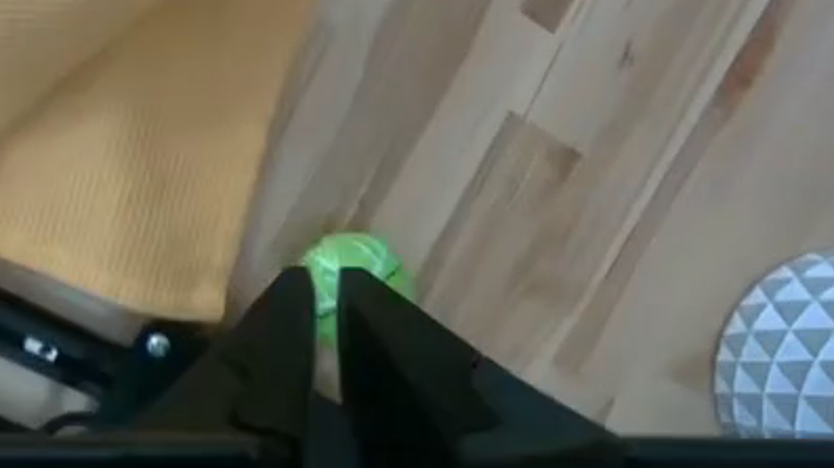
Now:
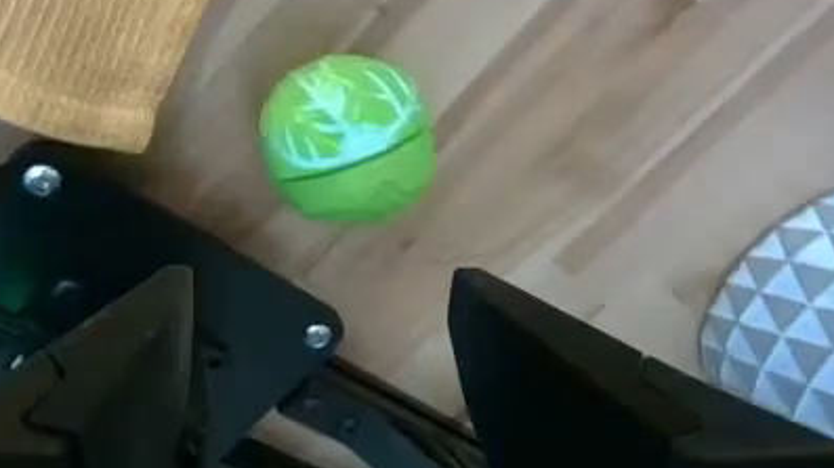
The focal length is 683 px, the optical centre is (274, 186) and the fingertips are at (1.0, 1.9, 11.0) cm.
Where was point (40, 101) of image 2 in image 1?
[152, 294]
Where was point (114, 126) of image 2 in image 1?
[200, 304]
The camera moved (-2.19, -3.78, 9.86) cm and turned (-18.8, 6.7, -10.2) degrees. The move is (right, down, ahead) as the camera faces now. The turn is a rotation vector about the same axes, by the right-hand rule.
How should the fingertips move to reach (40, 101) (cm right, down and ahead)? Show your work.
Same point in image 1: (152, 294)
Lens distortion: small
Without the rotation = (152, 294) rotated by (18.8, -6.7, 10.2) degrees = (68, 37)
Shift in y = 37 - 101 = -64 px
Pixels from centre = 37 - 186 = -149 px
Depth = (focal length * move down - pixels from centre * move ahead) / shift = (683 * (-3.78) - (-149) * 9.86) / (-64) = (-2581.74 - (-1469.14)) / (-64) = -1112.6 / (-64) = 17.4 cm
Right of the camera = (x - centre x) * depth / focal length = (40 - 274) * 17.4 / 683 = -6.0 cm
Down from the camera = (y - centre y) * depth / focal length = (101 - 186) * 17.4 / 683 = -2.2 cm
From the fingertips = (right, down, depth) - fingertips = (-6.0, -2.2, 17.4) - (1.0, 1.9, 11.0) = (-7.0, -4.1, 6.4) cm
Is that point where the fingertips would close? no
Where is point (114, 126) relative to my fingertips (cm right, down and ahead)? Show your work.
Same point in image 1: (200, 304)
Lens distortion: small
Without the rotation = (200, 304) rotated by (18.8, -6.7, 10.2) degrees = (117, 56)
Shift in y = 56 - 126 = -70 px
Pixels from centre = 56 - 186 = -130 px
Depth = (focal length * move down - pixels from centre * move ahead) / shift = (683 * (-3.78) - (-130) * 9.86) / (-70) = (-2581.74 - (-1281.8)) / (-70) = -1299.94 / (-70) = 18.6 cm
Right of the camera = (x - centre x) * depth / focal length = (114 - 274) * 18.6 / 683 = -4.4 cm
Down from the camera = (y - centre y) * depth / focal length = (126 - 186) * 18.6 / 683 = -1.6 cm
From the fingertips = (right, down, depth) - fingertips = (-4.4, -1.6, 18.6) - (1.0, 1.9, 11.0) = (-5.4, -3.5, 7.6) cm
Is that point where the fingertips would close? no
